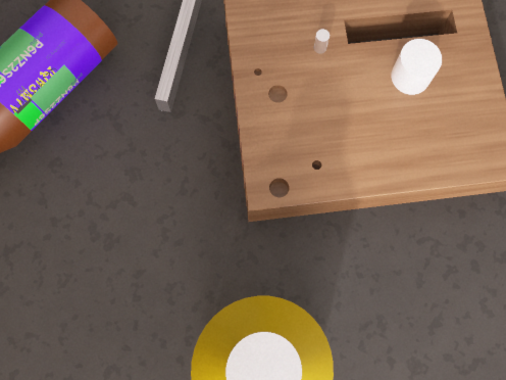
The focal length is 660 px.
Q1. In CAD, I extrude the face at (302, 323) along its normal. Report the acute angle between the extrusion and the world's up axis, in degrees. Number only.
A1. 54

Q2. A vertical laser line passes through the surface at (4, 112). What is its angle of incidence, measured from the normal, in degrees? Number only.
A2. 41

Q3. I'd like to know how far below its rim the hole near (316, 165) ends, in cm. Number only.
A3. 0.9

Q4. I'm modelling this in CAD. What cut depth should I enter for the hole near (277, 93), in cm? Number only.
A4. 0.5

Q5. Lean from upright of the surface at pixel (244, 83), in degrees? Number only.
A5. 90

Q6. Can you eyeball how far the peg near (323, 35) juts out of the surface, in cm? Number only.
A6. 1.7

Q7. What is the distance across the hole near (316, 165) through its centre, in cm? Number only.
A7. 0.6

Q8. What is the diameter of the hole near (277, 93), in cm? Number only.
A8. 1.2

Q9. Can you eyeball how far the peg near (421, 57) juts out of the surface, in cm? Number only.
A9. 2.7

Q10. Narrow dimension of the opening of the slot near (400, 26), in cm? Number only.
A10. 1.7

